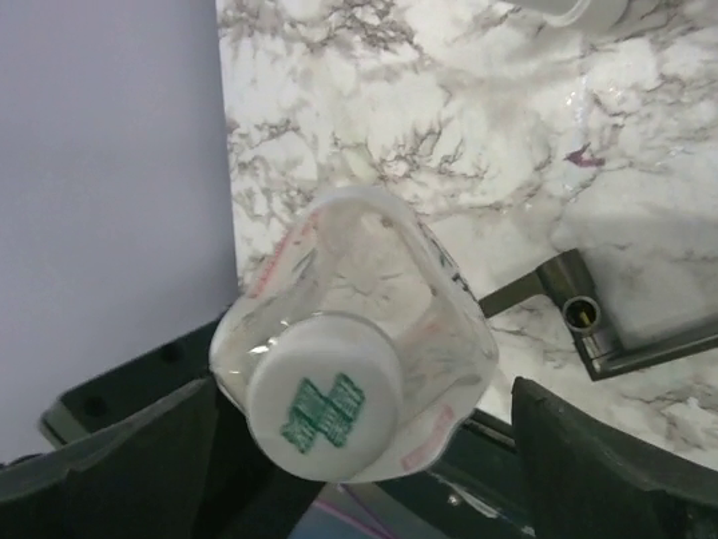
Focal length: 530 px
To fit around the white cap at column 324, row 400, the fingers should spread 1.1 inches.
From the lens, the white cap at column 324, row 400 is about 3.9 inches away.
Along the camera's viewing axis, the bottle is 3.8 inches out.
